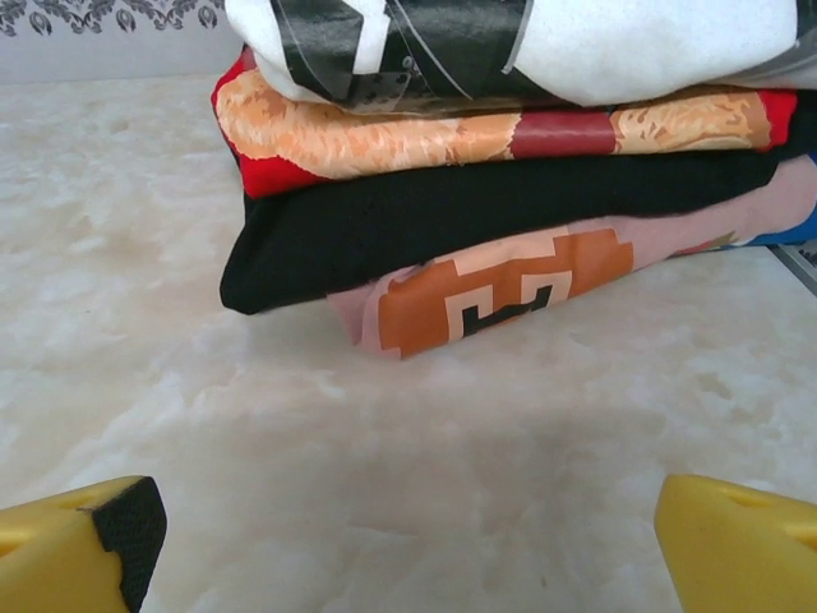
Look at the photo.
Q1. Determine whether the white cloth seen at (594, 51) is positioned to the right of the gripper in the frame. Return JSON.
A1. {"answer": true}

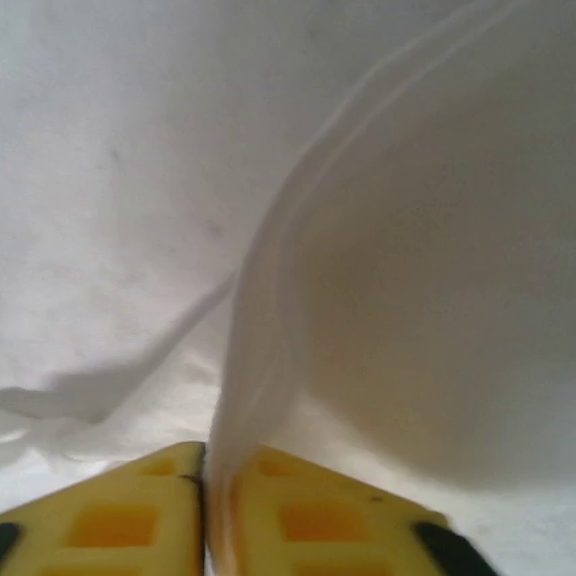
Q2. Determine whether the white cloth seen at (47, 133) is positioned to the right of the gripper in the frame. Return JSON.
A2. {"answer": false}

